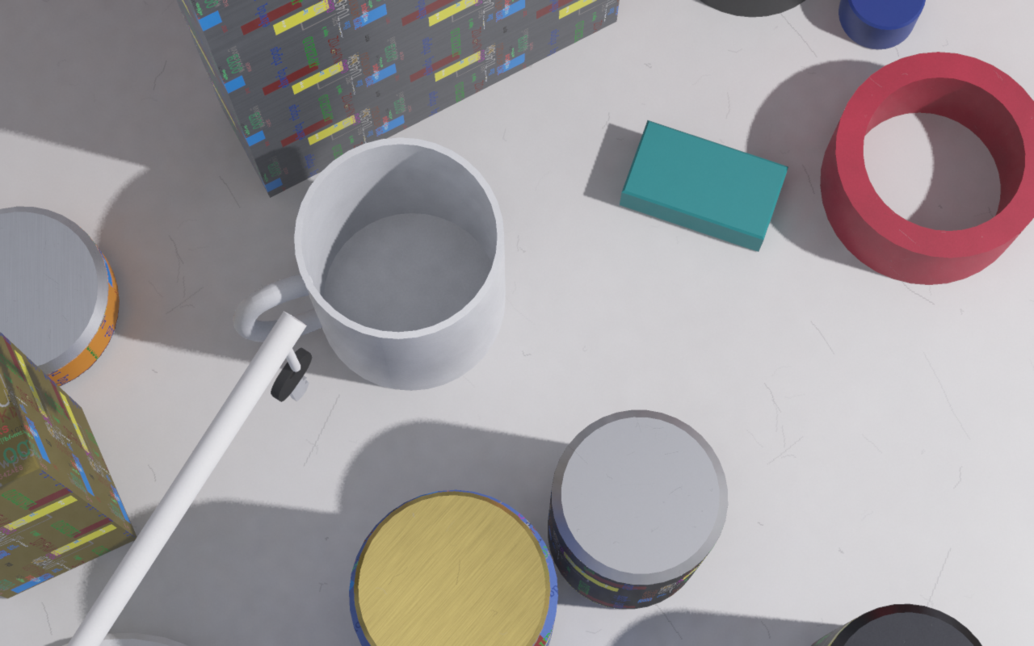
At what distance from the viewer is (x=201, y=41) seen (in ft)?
2.65

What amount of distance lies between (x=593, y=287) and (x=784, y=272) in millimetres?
94

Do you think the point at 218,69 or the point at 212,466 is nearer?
the point at 212,466

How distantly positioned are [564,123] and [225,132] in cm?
16.8

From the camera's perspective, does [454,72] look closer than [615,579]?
No

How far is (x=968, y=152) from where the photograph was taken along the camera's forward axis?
3.150 ft

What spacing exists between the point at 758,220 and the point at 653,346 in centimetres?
7.9

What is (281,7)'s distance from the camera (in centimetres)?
76.5

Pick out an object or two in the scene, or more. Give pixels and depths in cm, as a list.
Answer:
- key (292, 379): 70.2 cm

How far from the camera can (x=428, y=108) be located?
0.95 m

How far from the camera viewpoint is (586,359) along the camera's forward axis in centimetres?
93.4

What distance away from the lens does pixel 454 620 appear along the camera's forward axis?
77.0 centimetres

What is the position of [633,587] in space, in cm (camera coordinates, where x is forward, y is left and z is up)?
(81.2, -4.9, -11.1)

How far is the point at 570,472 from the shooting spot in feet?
2.66

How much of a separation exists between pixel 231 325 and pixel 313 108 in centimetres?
12.5

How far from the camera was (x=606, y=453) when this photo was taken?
0.81 meters

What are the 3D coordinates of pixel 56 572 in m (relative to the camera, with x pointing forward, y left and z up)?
(0.899, 0.214, -0.116)

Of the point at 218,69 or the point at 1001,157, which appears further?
the point at 1001,157
